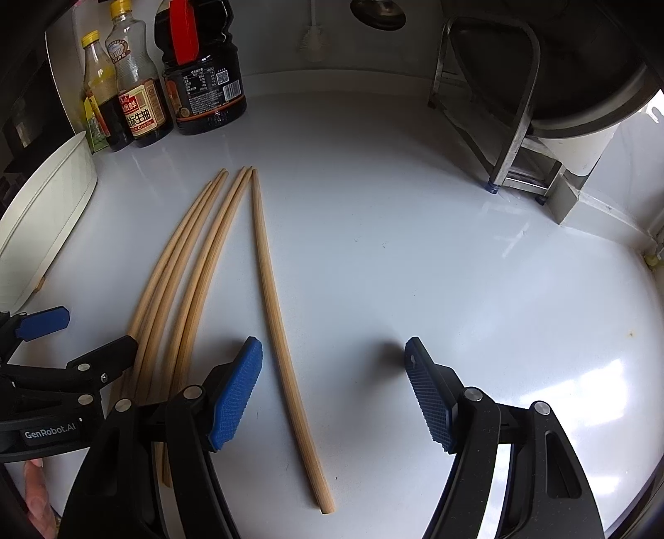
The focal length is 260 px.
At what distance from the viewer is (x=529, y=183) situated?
17.5cm

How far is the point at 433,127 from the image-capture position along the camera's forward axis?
0.26 m

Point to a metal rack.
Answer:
(511, 137)

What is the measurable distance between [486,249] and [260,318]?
0.16 meters

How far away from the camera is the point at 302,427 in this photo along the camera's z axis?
0.10 metres

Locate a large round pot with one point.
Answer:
(581, 83)

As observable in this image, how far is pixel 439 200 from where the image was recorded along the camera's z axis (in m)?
0.18

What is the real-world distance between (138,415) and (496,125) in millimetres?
419

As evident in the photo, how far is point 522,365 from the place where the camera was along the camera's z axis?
11.6cm

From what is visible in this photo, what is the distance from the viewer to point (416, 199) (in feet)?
0.59

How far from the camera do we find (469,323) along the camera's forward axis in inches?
5.16

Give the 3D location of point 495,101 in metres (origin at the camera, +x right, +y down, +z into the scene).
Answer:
(0.156, -0.175, 0.161)

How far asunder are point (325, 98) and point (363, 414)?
1.239 feet

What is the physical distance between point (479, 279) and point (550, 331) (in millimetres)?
69

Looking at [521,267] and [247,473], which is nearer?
[247,473]

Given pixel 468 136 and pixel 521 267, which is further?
pixel 468 136

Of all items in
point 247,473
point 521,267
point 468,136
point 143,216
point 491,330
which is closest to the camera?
point 247,473

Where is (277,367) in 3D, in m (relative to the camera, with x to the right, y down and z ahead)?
(-0.028, 0.042, 0.120)

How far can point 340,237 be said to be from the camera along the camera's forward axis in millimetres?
161
